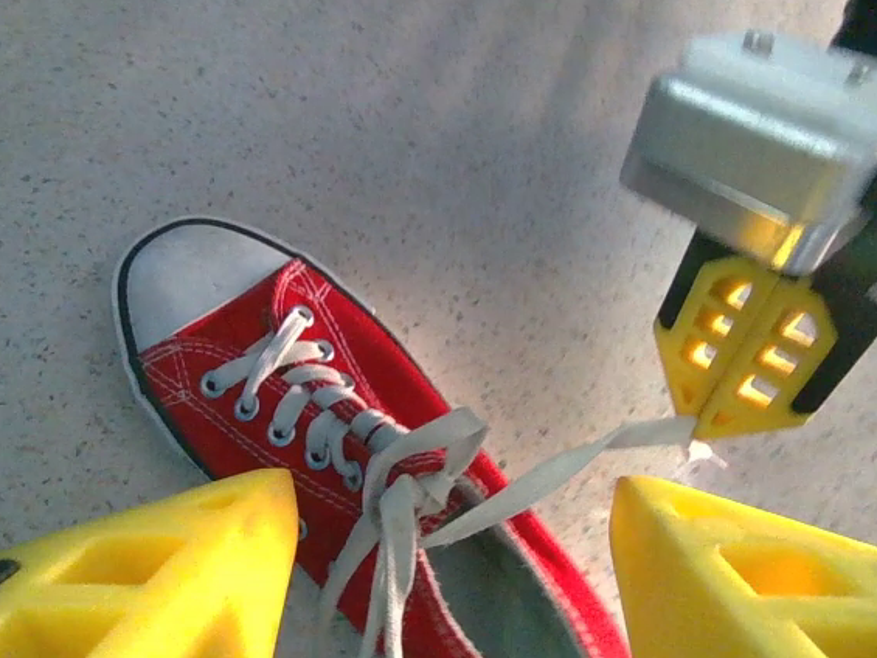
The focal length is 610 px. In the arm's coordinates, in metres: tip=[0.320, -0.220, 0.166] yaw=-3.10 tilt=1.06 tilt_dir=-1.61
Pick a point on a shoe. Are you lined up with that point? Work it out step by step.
Shoe: at (261, 359)
Going straight down, the gripper lands at: (411, 577)
Error right in the image ≈ -0.053 m
Error up in the image ≈ 0.072 m
Image right, in the arm's axes = (cos(yaw), sin(yaw)) = (cos(-3.10), sin(-3.10)) = (-0.999, -0.042)
Image up, in the arm's axes = (-sin(yaw), cos(yaw)) = (0.042, -0.999)
Move = error right × image right + error up × image up = -0.053 × (-0.999, -0.042) + 0.072 × (0.042, -0.999) = (0.056, -0.070) m
New position = tip + move = (0.320, -0.220) + (0.056, -0.070) = (0.376, -0.290) m
Length of the move = √(0.056² + (-0.070)²) = 0.090 m
Lined up (within 0.02 m)? 0.090 ≥ 0.02, so no
